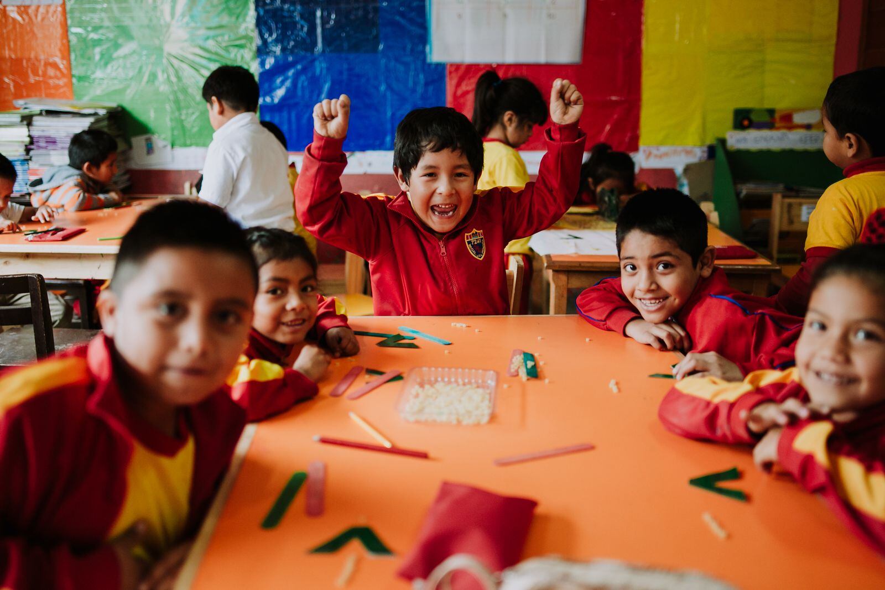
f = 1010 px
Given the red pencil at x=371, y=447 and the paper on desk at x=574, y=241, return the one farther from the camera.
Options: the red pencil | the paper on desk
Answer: the paper on desk
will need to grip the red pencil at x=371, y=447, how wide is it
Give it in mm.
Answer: 7 millimetres.
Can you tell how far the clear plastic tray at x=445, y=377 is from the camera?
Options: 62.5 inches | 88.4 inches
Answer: 62.5 inches
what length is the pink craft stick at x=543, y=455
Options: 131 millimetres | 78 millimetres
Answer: 131 millimetres
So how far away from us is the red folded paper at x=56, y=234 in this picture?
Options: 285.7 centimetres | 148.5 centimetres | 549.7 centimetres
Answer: 285.7 centimetres
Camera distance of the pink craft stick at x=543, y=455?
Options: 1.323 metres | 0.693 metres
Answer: 1.323 metres
